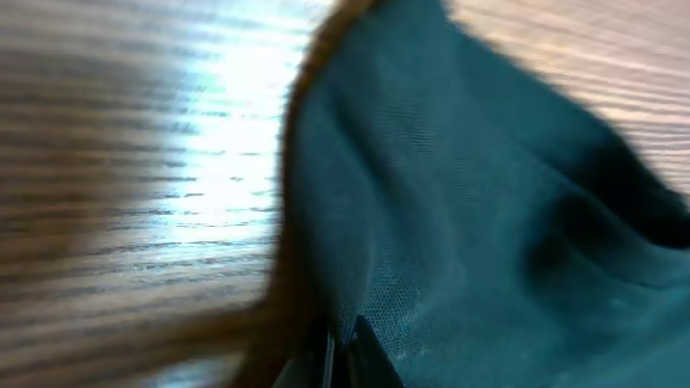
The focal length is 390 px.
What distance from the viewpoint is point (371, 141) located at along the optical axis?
0.329 feet

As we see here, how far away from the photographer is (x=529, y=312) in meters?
0.14

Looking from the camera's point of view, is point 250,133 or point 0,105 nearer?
point 0,105

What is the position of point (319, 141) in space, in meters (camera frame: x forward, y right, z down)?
(0.095, -0.006, -0.013)

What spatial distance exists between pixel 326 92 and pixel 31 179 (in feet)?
0.21

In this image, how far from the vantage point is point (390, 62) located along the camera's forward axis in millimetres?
98

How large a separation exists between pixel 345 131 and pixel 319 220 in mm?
23

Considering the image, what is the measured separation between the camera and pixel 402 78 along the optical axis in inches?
3.97

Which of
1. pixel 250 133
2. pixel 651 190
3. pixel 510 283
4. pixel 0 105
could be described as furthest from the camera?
pixel 651 190

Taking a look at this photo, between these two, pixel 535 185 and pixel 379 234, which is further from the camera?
pixel 535 185

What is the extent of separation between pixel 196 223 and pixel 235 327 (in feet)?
0.09

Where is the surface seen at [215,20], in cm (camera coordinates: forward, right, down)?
(8.6, -2.9, -3.9)

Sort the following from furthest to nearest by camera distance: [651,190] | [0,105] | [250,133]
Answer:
[651,190], [250,133], [0,105]

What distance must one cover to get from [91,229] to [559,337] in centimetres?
16.3

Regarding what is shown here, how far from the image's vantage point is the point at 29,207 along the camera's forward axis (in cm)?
7.4

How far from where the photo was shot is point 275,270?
0.10 metres

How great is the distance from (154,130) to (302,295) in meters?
0.06

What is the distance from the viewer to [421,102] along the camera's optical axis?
106mm

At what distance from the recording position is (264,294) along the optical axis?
100mm

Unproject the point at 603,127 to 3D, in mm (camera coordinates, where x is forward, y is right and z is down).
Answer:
(148, 99, -26)

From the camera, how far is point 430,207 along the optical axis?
0.11 meters
